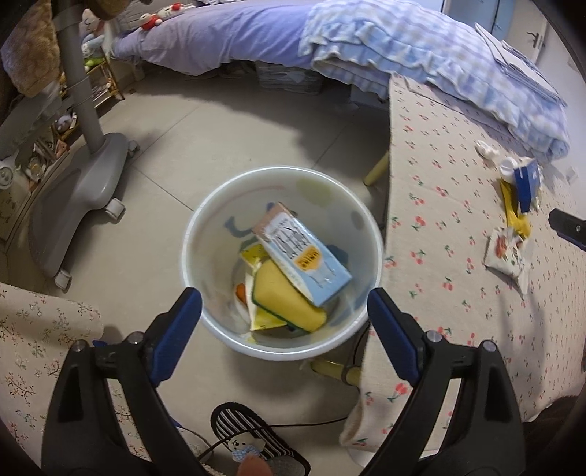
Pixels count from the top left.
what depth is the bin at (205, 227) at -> 0.216m.
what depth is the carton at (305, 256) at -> 0.236m.
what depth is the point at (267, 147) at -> 0.667m.
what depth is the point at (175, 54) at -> 0.670m.
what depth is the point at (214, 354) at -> 0.411m.
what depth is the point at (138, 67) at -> 0.990m.
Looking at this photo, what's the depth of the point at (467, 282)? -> 0.164m.
